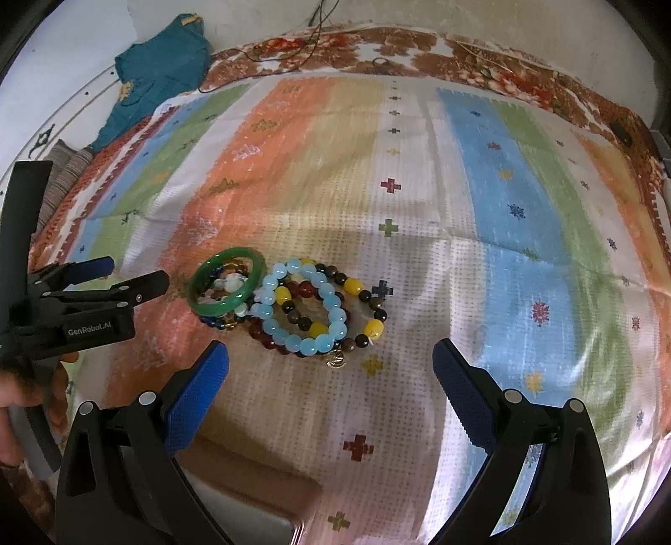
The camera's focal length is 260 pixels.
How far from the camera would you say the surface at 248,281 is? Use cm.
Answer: Close to 19.4 cm.
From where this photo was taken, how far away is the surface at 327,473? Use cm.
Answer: About 13.5 cm.
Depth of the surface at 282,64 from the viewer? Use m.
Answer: Approximately 0.489 m.
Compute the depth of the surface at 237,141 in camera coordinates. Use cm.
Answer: Close to 31.7 cm.
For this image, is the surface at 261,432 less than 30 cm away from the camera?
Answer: yes
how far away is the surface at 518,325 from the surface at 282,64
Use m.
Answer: Around 0.720 m, point to point.
